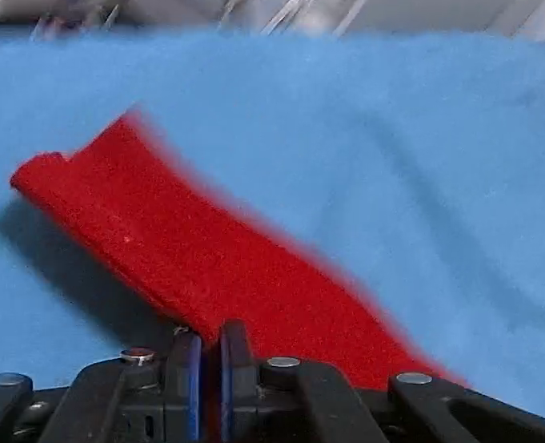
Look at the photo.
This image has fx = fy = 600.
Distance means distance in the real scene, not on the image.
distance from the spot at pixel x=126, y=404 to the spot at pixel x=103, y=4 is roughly 1062 millimetres
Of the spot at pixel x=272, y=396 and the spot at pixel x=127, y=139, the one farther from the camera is the spot at pixel x=127, y=139.
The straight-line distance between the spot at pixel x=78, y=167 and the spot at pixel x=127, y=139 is 20 millimetres.
